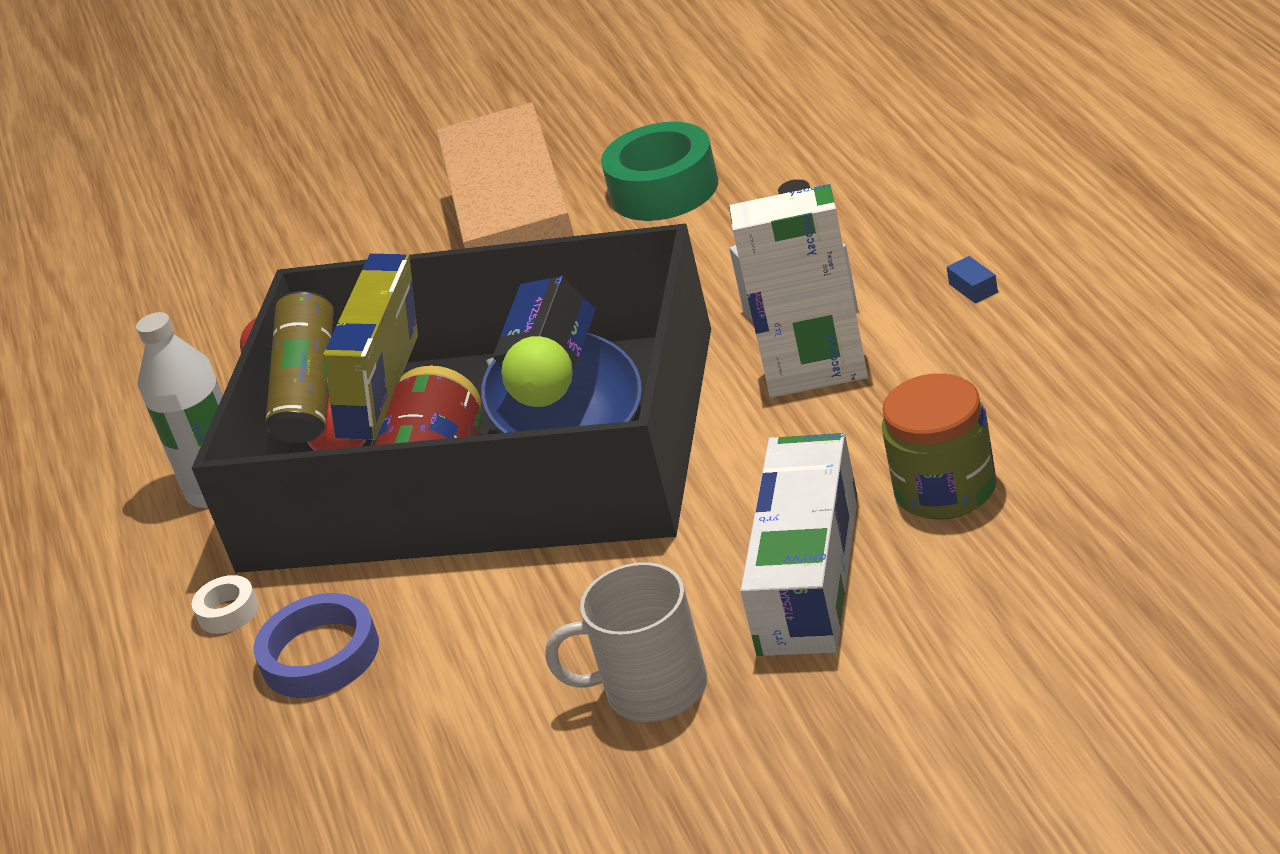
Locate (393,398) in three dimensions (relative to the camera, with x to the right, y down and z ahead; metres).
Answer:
(-0.218, -0.025, 2.051)

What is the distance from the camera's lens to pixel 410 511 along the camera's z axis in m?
1.98

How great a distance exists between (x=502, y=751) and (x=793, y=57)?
3.483 feet

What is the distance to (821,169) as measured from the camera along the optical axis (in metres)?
2.38

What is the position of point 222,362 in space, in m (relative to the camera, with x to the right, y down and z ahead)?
(-0.419, -0.065, 2.328)

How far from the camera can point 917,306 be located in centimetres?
215.0

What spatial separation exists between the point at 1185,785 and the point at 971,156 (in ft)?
2.91

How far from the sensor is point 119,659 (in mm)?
1987

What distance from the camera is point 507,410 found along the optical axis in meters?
2.10

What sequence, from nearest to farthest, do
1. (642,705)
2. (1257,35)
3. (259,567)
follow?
(642,705)
(259,567)
(1257,35)

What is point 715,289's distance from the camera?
2.24 meters

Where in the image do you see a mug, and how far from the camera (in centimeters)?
[642, 658], 174.8 centimeters

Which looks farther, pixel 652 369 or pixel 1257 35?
pixel 1257 35

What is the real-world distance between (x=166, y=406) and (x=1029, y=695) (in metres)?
0.82

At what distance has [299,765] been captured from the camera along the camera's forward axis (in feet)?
6.01

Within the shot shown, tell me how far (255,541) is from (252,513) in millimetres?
32

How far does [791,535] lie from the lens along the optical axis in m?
1.82

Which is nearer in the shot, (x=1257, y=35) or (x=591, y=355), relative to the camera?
(x=591, y=355)
